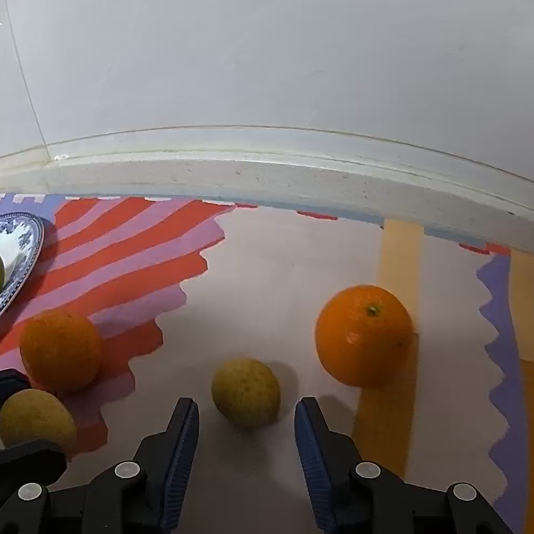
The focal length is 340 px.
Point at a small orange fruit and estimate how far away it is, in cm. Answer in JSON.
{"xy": [364, 331], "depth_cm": 11.7}
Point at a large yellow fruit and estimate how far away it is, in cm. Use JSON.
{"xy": [31, 415], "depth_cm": 9.0}
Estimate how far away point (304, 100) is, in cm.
16.7
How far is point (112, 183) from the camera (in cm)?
24.7
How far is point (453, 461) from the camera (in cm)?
10.6
